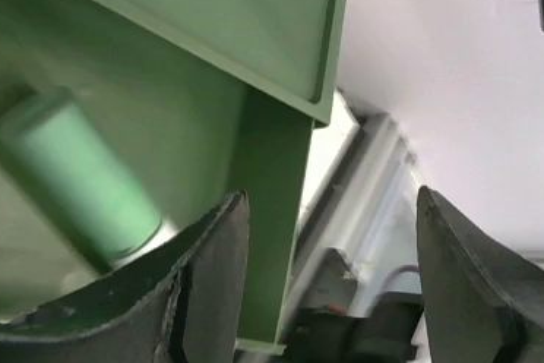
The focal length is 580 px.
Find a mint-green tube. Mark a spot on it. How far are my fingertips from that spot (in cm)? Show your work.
Where the fingertips would meet: pixel (330, 205), depth ≈ 14.9 cm
Mint-green tube: pixel (47, 131), depth ≈ 21.3 cm
Ahead = object depth - fingertip depth = 21.3 - 14.9 = 6.4 cm
Right of the fingertips ≈ -10.7 cm
Down from the fingertips ≈ -1.9 cm
Total distance = √(ahead² + right² + down²) = √(6.4² + (-10.7)² + (-1.9)²) = 12.6 cm
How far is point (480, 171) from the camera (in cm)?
76.0
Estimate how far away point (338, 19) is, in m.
0.289
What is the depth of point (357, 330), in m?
0.507
